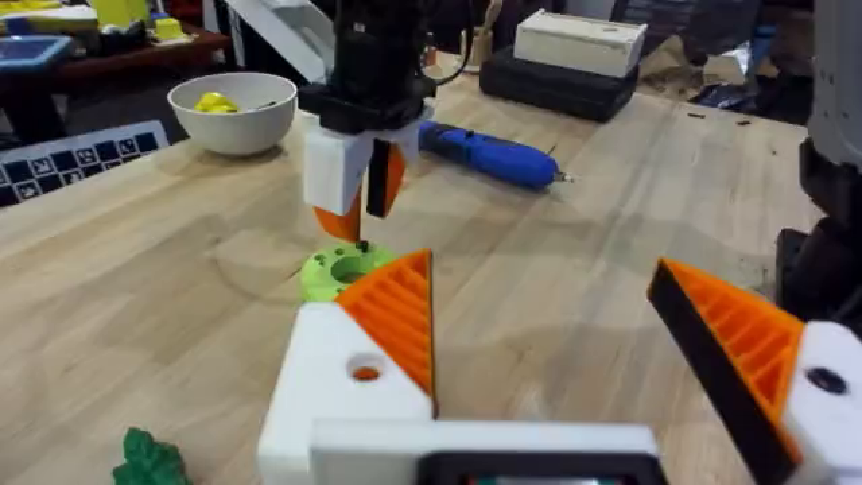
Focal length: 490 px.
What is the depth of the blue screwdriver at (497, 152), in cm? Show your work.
Actual size ≈ 4.1 cm
Endpoints: (490, 174), (501, 141)
Size in pixels = √((501 - 490)² + (174 - 141)²) = 35 px
Distance = focal length · actual size / size in pixels = 490 · 4.1 / 35 = 57.4 cm
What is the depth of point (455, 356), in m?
0.373
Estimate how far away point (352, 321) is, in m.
0.150
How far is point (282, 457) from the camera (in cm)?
11.4
